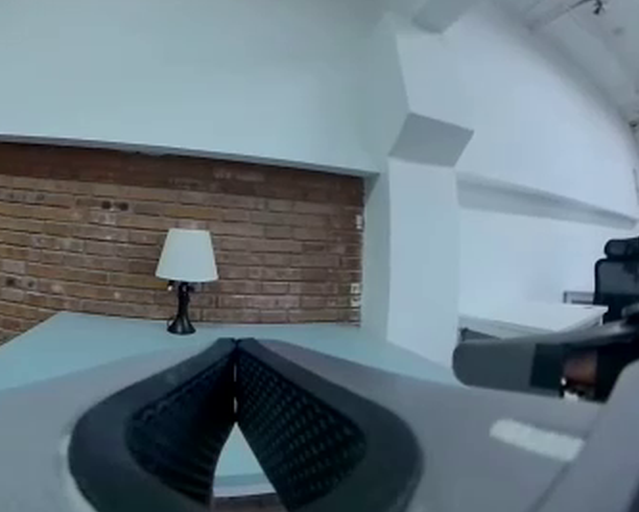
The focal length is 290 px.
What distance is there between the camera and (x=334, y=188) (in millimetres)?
1330

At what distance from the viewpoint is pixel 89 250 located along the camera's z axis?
879 millimetres

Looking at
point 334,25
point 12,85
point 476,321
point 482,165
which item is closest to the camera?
point 12,85

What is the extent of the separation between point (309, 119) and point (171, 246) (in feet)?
2.457

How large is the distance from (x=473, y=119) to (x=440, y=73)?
0.260 m

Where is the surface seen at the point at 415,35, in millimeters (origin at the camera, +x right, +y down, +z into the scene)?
(506, -979, 1128)

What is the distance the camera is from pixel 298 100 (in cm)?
109.5

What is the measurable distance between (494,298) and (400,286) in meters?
0.976

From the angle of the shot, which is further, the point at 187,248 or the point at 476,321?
the point at 476,321

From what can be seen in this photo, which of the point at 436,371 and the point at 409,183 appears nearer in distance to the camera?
the point at 436,371

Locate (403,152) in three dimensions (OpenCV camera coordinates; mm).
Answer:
(382, -435, 1233)

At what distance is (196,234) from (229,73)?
66.6 cm

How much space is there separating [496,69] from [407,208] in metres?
1.521

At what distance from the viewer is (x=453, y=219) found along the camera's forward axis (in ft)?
4.532

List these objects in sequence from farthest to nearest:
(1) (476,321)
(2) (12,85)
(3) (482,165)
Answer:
(3) (482,165) > (1) (476,321) > (2) (12,85)

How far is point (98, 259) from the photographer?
0.898 metres

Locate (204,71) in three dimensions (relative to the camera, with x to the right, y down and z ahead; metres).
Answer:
(-0.421, -0.716, 0.915)

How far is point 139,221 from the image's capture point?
0.962 metres

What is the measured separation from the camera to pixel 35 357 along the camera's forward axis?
1.568ft

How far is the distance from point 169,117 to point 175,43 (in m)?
0.350

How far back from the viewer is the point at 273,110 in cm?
104.7

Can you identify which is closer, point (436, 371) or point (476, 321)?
point (436, 371)

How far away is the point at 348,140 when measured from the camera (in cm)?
120.2
